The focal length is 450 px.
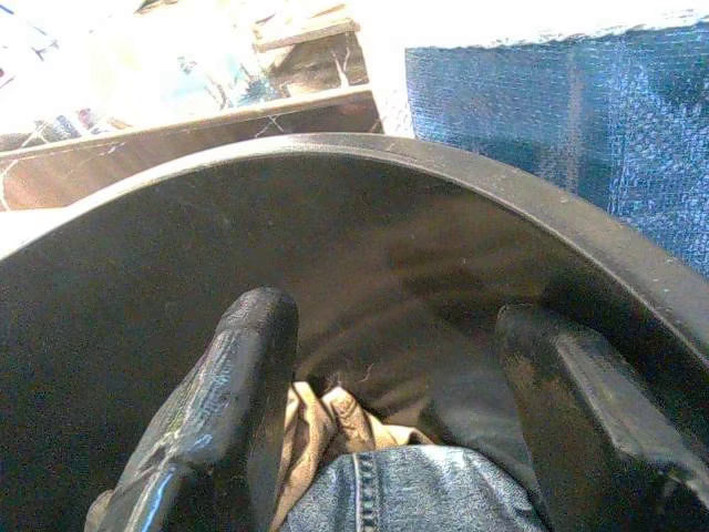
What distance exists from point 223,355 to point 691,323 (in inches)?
2.81

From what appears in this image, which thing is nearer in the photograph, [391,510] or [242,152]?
[242,152]

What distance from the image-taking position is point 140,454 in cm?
6.0

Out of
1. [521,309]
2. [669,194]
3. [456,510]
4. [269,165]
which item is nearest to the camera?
[521,309]

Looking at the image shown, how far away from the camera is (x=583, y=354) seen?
74 mm

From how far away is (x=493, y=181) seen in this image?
4.02 inches

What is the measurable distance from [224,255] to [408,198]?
96mm

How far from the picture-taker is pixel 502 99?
19.9cm

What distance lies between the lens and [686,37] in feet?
0.462

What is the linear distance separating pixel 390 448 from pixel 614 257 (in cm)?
24.4

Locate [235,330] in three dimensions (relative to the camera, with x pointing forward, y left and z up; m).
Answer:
(0.076, 0.021, -0.011)

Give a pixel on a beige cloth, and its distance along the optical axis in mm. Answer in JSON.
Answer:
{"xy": [322, 416], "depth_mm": 282}

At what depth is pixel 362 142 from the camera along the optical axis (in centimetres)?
12.7

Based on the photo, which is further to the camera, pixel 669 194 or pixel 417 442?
pixel 417 442

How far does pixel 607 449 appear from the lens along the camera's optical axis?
62mm

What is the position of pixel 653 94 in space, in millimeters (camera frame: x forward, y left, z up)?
(160, -105, 60)

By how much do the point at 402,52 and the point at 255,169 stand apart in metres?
0.127

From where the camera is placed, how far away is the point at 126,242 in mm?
187
